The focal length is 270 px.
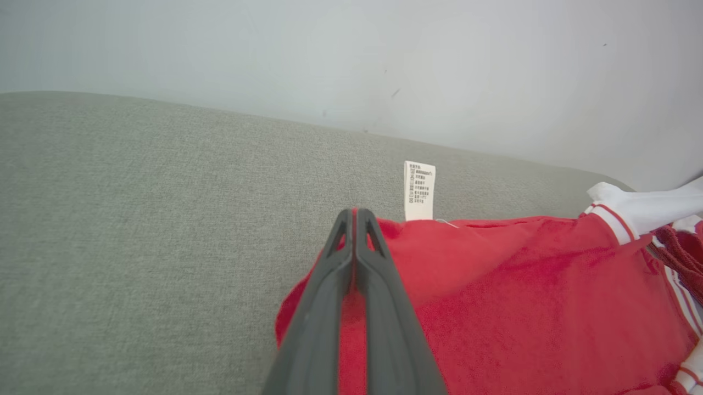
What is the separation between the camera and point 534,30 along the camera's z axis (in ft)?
1.460

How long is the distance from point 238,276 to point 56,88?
46.2cm

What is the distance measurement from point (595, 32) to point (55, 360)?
2.558 ft

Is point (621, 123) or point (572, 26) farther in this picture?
point (621, 123)

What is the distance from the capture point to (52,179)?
6.75 inches

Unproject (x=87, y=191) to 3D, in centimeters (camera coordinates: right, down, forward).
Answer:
(-17.3, 0.1, 17.2)

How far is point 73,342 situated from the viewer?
11.7 centimetres

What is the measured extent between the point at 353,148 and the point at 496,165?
8.25 inches

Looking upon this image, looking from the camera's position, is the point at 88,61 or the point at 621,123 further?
the point at 621,123

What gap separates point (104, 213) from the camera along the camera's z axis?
0.537 ft

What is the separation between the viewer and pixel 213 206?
0.615 ft

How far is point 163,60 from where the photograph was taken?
37.3 cm

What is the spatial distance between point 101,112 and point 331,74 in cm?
30.5

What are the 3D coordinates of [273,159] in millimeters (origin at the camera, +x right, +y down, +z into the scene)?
(-67, -27, 241)

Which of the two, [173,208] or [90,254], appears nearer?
[90,254]

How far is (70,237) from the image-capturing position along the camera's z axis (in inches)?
5.83

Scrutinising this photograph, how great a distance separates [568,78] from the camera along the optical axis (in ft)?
1.727
